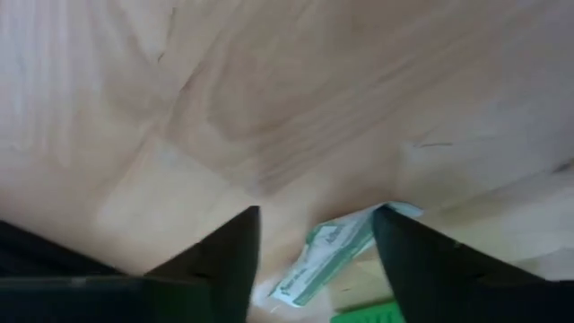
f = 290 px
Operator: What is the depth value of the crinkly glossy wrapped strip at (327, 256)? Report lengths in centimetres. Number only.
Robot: 12.4
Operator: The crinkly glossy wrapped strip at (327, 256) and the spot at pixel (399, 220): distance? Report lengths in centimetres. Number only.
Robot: 4.4
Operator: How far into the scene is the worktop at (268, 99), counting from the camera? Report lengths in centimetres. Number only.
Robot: 7.7
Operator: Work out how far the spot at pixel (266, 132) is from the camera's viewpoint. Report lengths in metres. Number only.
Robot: 0.084
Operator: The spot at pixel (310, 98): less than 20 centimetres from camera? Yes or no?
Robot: Yes
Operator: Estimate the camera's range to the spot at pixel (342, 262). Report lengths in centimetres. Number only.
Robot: 12.7
